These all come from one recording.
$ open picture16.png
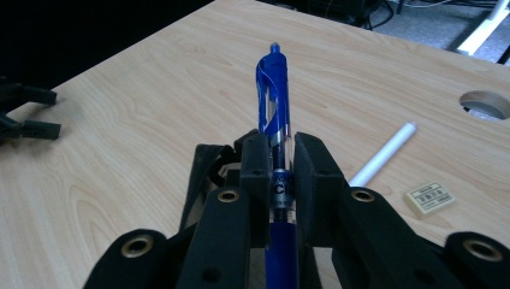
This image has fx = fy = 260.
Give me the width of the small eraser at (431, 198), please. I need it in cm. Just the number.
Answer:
2
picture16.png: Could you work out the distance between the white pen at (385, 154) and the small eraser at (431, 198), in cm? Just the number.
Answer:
6
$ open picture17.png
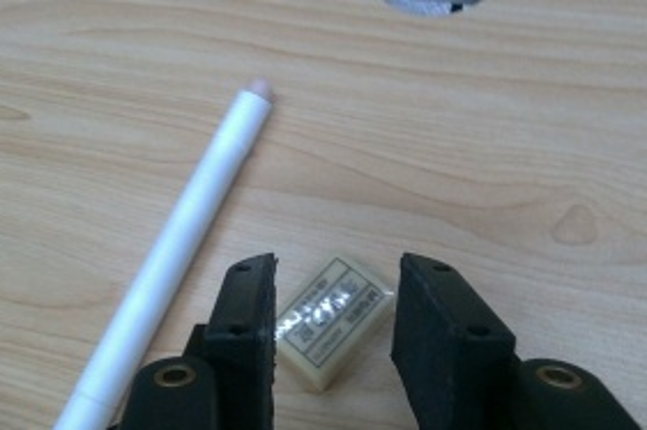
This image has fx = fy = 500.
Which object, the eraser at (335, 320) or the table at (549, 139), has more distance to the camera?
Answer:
table
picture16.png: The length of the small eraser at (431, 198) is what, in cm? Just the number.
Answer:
4
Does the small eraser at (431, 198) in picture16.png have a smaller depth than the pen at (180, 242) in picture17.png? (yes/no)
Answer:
no
